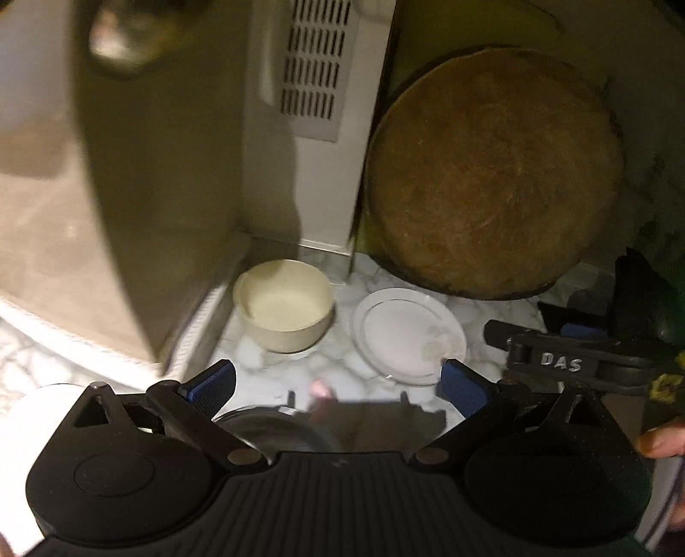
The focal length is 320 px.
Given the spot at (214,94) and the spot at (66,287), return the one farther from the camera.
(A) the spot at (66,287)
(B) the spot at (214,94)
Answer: (B)
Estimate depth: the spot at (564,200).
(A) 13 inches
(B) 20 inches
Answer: (A)
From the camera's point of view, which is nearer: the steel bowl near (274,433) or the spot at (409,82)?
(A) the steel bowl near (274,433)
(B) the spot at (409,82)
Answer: (A)
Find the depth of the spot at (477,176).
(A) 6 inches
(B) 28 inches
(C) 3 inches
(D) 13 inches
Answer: (D)
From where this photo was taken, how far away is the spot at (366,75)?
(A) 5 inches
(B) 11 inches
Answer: (B)
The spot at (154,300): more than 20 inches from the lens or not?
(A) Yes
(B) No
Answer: (B)
